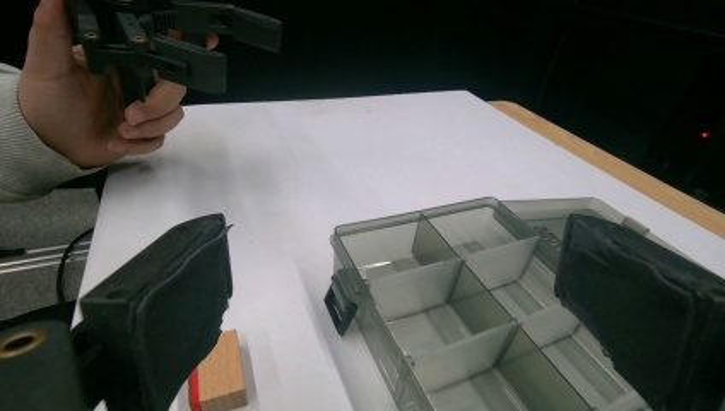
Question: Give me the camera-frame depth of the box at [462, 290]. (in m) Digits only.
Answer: 0.226

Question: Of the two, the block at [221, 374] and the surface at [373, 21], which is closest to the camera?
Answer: block at [221, 374]

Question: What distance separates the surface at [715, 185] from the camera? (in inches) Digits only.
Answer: 53.6

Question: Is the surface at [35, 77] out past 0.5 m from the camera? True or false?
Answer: False.

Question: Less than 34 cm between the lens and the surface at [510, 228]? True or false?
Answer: True.

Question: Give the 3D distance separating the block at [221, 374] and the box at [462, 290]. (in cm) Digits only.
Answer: 14.0

